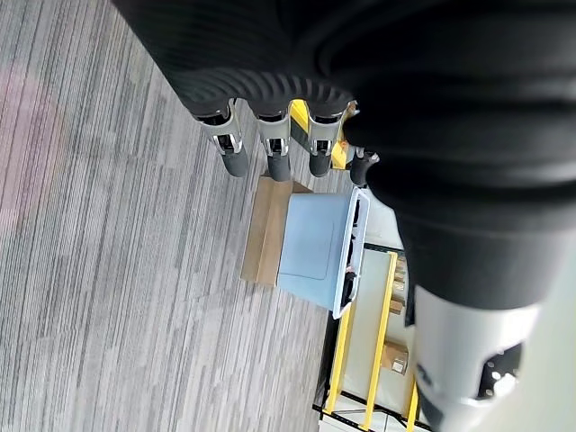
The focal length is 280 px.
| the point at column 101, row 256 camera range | 591 mm |
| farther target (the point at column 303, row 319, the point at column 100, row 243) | The point at column 303, row 319 |
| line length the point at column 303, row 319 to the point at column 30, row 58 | 1558 mm |
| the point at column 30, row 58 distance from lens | 430 mm |
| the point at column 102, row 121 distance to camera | 537 mm |
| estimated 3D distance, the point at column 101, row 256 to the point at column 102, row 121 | 270 mm |
